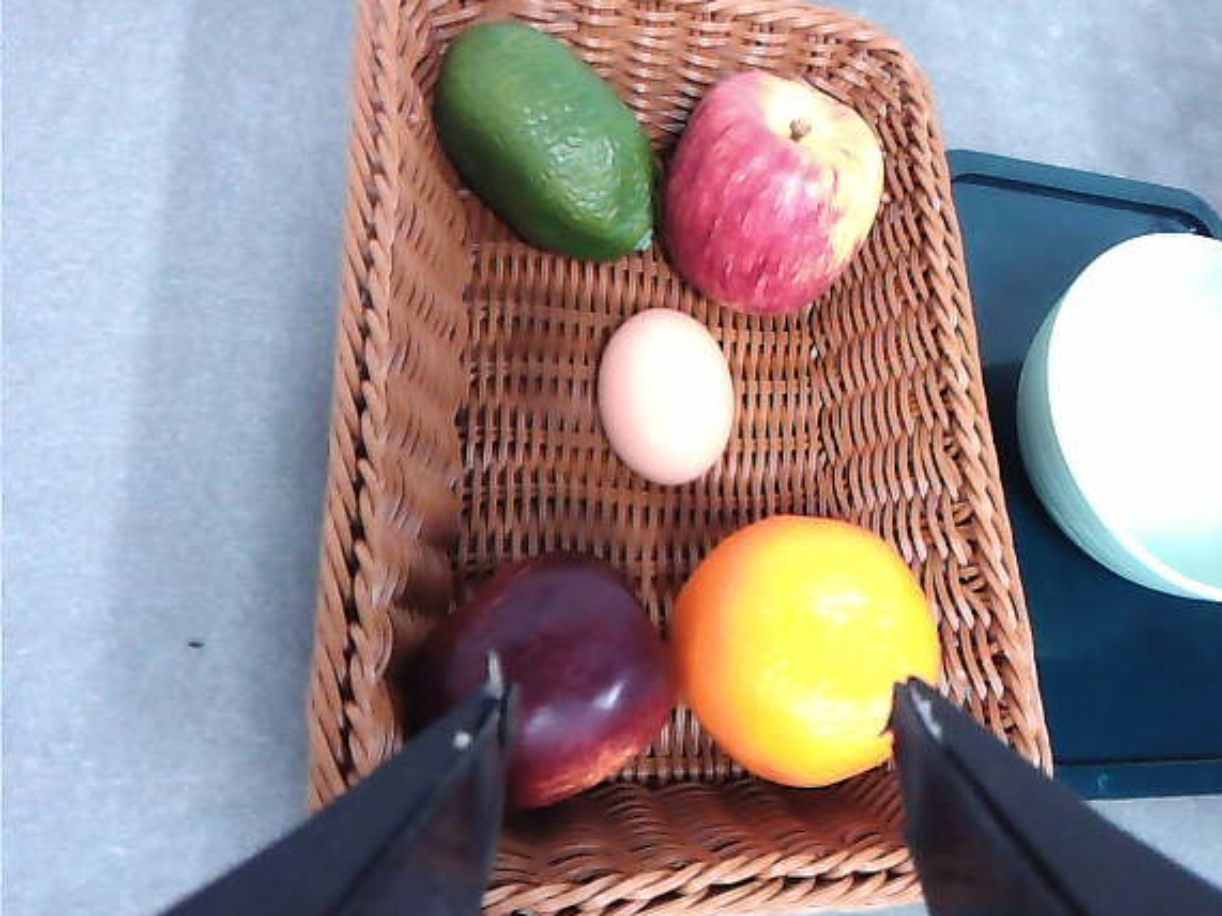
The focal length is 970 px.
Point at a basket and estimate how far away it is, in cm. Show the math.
Location: (474, 465)
Endpoints: (337, 385), (976, 350)
Apparent size = sqrt((976 - 337)^2 + (385 - 350)^2) = 640 px
Physical size: about 20.0 cm
Depth = focal length * physical size / apparent size = 970 * 20.0 / 640 = 30.3 cm
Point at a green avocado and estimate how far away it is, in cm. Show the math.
Location: (540, 135)
Endpoints: (492, 206), (605, 84)
Apparent size = sqrt((605 - 492)^2 + (206 - 84)^2) = 166 px
Physical size: about 5.4 cm
Depth = focal length * physical size / apparent size = 970 * 5.4 / 166 = 31.6 cm
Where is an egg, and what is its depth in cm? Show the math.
Location: (664, 369)
Endpoints: (665, 309), (665, 482)
Apparent size = 482 - 309 = 173 px
Physical size: about 5.6 cm
Depth = focal length * physical size / apparent size = 970 * 5.6 / 173 = 31.4 cm
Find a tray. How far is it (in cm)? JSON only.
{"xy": [1178, 696], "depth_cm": 37.8}
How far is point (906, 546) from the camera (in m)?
0.318
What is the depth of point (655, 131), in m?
0.372
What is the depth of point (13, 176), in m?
0.308
